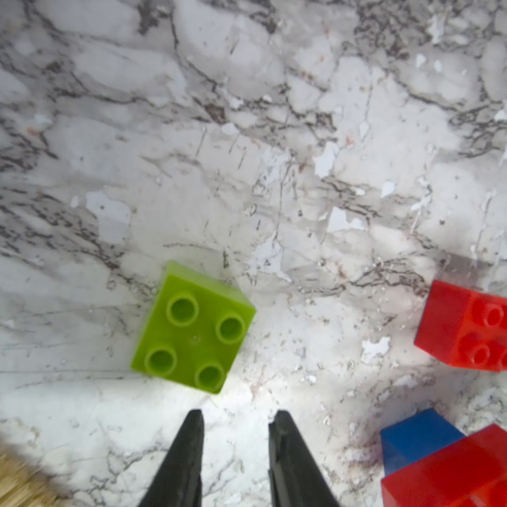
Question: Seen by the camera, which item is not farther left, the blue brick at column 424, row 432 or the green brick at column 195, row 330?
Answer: the blue brick

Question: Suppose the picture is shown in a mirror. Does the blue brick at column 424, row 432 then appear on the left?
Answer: yes

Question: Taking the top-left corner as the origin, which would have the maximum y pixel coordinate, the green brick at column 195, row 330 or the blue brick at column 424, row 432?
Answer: the blue brick

